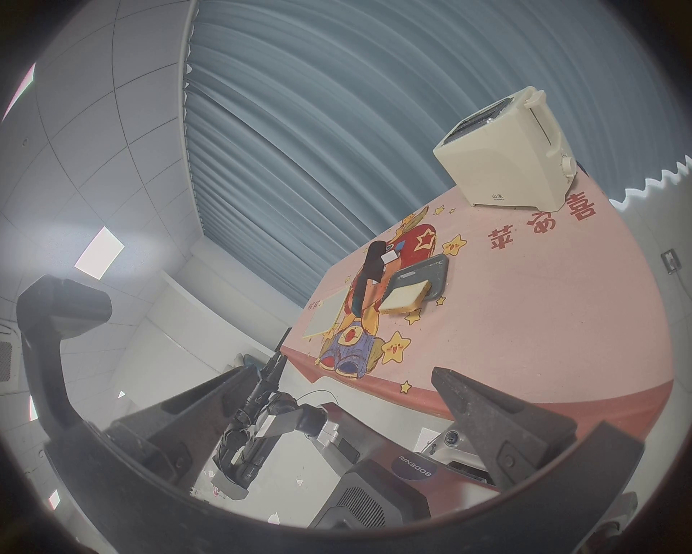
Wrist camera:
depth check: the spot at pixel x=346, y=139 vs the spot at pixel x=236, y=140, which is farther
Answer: spot at pixel x=236, y=140
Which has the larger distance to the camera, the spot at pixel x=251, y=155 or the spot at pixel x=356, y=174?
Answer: spot at pixel x=251, y=155
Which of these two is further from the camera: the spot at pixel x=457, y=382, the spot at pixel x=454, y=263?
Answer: spot at pixel x=454, y=263
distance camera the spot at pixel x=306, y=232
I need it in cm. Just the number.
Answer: 187.9
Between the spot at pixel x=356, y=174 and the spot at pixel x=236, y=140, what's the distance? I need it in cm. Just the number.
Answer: 112.1
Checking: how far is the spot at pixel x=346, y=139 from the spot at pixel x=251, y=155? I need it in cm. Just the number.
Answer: 89.8
